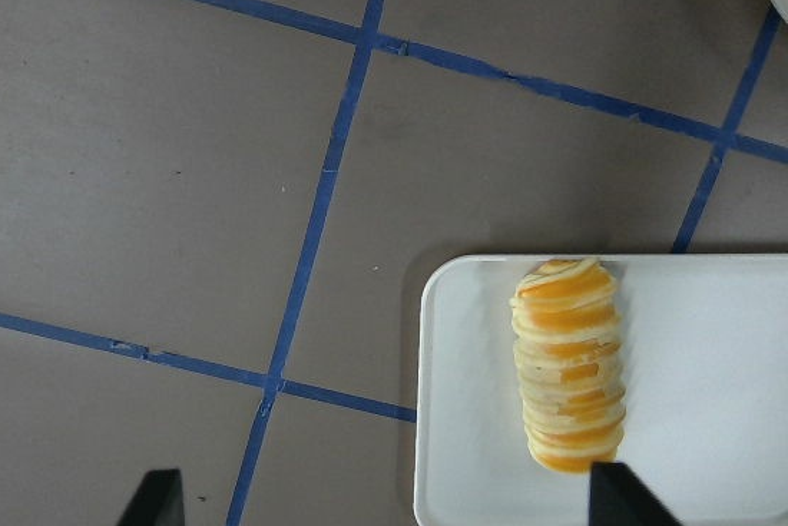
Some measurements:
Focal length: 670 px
Question: 0.2 m forward along the gripper axis — would that still leave it short of the plate at (704, 317)?
(A) No
(B) Yes
Answer: B

Question: Is the plate at (704, 317) rightward of where the gripper currently is?
(A) Yes
(B) No
Answer: A

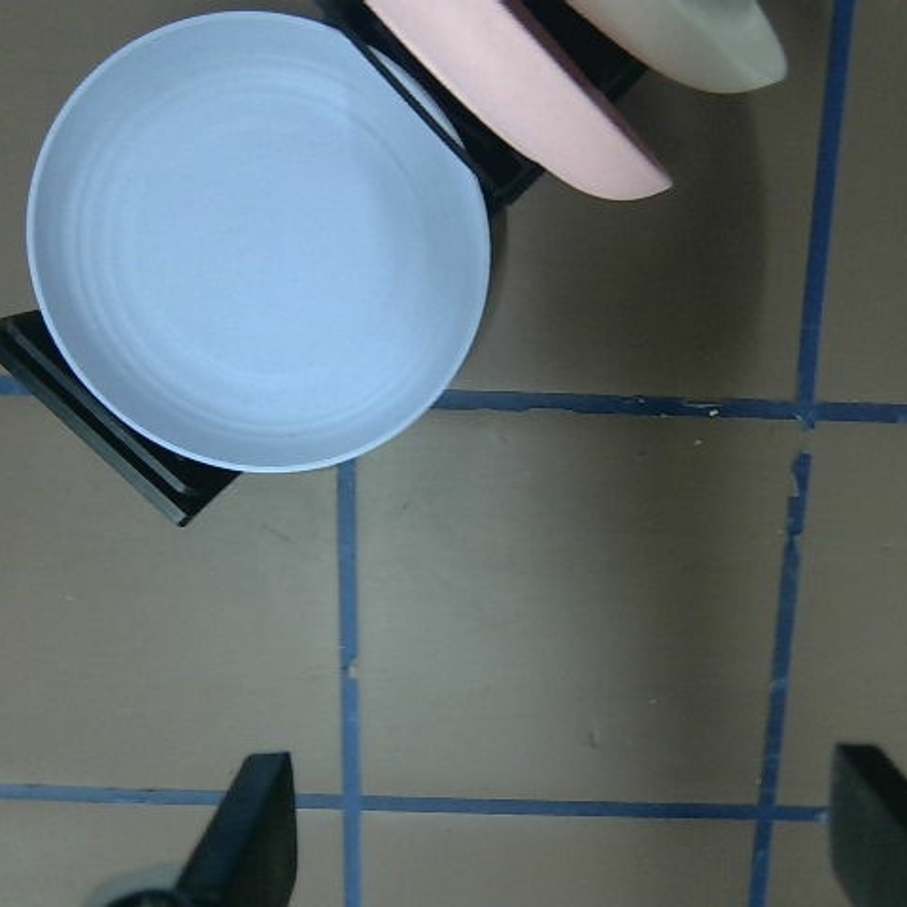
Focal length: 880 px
Question: 0.36 m forward along the gripper axis — would that still leave it short of the plate at (261, 240)?
(A) No
(B) Yes
Answer: A

Question: Is the plate at (261, 240) rightward of where the gripper currently is?
(A) Yes
(B) No
Answer: B

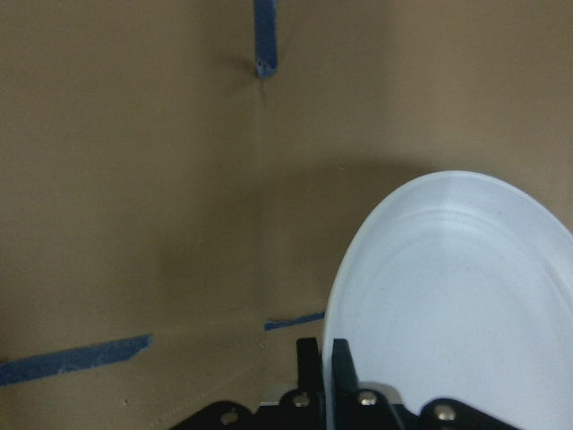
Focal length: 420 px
Question: 0.12 m forward along the gripper axis — would that still leave it short of the plate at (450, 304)?
(A) No
(B) Yes
Answer: A

Question: Is the plate rightward of where the gripper currently is?
(A) Yes
(B) No
Answer: A

